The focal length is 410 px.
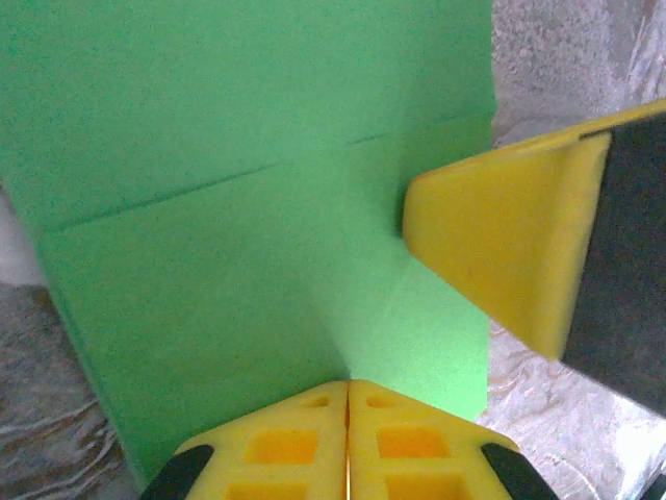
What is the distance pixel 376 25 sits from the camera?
76mm

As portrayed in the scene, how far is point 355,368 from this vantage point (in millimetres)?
93

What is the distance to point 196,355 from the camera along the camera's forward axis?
6.8 cm

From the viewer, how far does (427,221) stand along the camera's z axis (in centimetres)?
8.3

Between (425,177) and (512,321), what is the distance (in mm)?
32

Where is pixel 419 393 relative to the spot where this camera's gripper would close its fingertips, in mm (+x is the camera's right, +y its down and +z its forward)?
(21, 4, 18)

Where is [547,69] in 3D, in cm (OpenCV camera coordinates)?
(5.8, -5.0, 11.2)

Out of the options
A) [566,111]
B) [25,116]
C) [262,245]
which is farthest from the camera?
[566,111]

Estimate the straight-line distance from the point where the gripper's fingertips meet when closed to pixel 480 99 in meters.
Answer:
0.079

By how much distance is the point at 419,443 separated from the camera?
0.232 ft

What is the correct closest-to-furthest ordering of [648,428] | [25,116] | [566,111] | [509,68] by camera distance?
[25,116] < [509,68] < [566,111] < [648,428]

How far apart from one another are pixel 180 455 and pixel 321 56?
0.223 feet

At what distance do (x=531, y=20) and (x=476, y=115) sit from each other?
0.031m

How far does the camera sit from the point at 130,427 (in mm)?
64

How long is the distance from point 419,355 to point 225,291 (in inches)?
2.31

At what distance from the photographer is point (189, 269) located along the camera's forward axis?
65mm

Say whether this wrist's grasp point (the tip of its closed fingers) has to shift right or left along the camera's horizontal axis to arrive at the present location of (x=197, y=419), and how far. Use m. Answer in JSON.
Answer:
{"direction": "left", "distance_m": 0.026}

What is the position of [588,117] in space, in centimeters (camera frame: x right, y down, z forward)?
(8.2, -4.4, 13.3)

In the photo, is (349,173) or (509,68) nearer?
(349,173)

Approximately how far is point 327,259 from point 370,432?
0.106ft

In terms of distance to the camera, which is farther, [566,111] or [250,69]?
[566,111]

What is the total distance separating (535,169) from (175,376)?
0.216ft

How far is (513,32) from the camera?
0.100 m

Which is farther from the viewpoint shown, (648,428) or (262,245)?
(648,428)

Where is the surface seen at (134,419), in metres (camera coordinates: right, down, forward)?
(-0.032, 0.027, 0.064)

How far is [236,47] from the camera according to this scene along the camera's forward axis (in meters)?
0.062

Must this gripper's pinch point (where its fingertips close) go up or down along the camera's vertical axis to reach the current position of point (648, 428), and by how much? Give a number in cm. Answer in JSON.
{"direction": "down", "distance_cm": 9.9}
